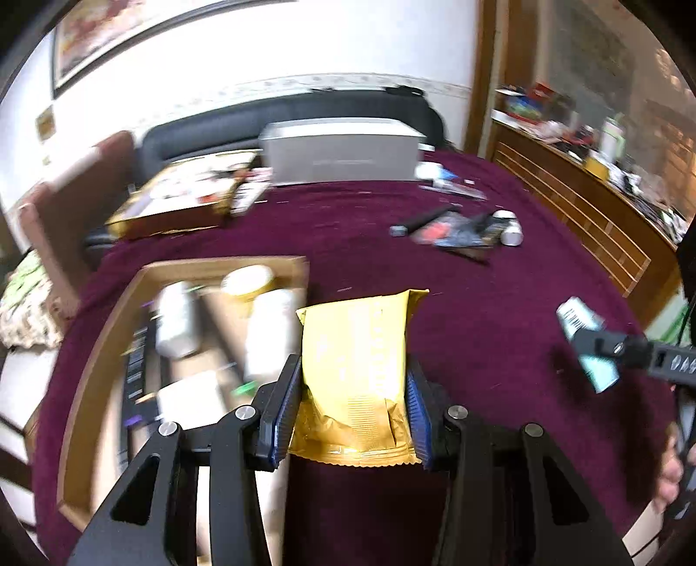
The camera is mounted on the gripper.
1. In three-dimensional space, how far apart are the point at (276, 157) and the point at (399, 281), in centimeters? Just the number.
31.5
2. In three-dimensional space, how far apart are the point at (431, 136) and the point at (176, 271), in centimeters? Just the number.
155.4
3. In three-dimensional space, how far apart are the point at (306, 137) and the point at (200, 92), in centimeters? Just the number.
142.3
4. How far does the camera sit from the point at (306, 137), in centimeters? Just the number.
39.2
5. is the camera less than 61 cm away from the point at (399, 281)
Yes.
